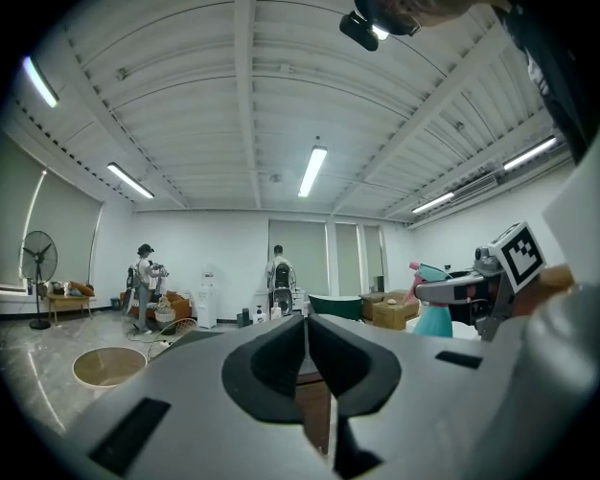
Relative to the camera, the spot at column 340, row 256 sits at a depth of 376 cm.
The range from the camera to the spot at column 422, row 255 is 402 cm.
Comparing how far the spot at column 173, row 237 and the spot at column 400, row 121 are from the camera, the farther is the spot at column 173, row 237.
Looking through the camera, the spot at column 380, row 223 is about 414 cm away.
